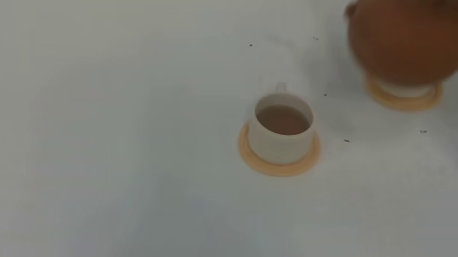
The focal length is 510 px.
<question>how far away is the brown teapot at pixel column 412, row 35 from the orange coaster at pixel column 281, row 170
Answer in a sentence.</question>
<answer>I'd say 0.130 m.</answer>
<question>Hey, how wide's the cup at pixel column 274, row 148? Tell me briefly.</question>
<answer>Looks like 0.053 m.</answer>
